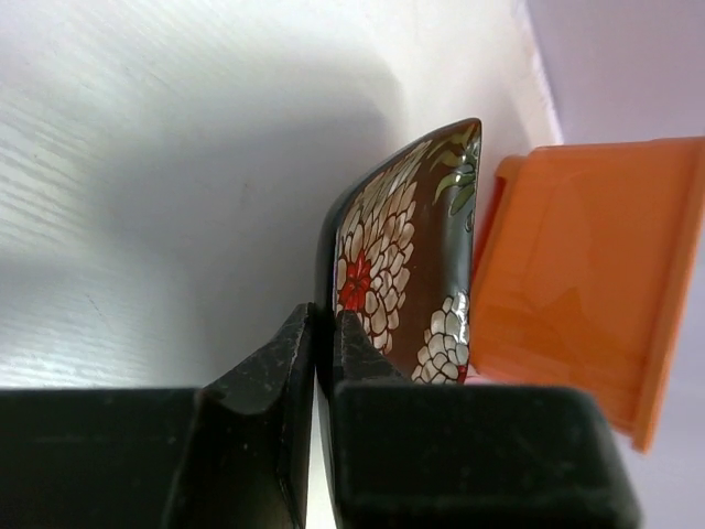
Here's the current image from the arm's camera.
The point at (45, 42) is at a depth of 13.7 cm.
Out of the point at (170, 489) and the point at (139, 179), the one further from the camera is the point at (139, 179).
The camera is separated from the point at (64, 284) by 15.3 cm.
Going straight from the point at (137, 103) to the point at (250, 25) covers 6.6 cm.
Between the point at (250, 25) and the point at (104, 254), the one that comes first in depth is the point at (104, 254).
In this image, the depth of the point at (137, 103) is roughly 16.1 cm.
